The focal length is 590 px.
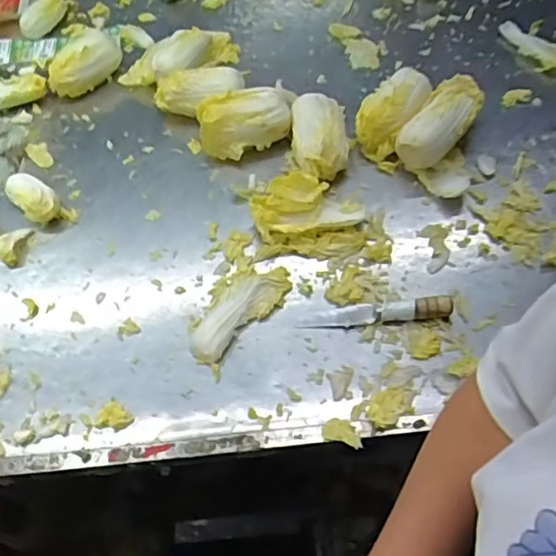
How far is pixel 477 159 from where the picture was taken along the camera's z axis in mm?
880

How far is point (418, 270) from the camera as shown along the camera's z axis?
79.6 cm

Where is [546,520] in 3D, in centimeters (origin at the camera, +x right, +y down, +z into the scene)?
(13.3, 12.0, 29.3)

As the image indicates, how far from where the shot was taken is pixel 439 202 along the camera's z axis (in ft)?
2.787

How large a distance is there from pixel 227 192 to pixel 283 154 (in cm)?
11.0

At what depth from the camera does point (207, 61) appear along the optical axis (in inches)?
41.17

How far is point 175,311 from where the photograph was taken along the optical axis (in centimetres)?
79.4

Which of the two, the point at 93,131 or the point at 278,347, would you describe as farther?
the point at 93,131

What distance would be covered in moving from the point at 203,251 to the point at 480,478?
0.556 m

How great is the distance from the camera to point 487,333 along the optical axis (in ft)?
2.406

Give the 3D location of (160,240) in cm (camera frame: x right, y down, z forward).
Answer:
(-16.9, -5.4, 85.2)

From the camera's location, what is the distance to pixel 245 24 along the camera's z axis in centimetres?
111.3

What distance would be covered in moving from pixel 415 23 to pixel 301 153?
40.1 cm

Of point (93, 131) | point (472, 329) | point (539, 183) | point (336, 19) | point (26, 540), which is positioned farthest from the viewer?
point (26, 540)

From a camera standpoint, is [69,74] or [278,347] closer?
[278,347]

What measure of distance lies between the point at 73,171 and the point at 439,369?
63.1 cm

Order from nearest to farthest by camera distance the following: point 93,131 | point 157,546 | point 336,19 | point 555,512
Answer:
point 555,512, point 93,131, point 336,19, point 157,546

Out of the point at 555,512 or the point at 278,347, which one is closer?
the point at 555,512

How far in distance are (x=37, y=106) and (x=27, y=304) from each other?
39.8cm

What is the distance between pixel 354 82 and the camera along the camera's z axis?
38.89 inches

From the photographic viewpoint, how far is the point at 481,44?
3.387ft

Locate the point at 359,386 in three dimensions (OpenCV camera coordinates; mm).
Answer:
(98, 131, 713)

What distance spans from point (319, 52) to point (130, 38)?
348 mm
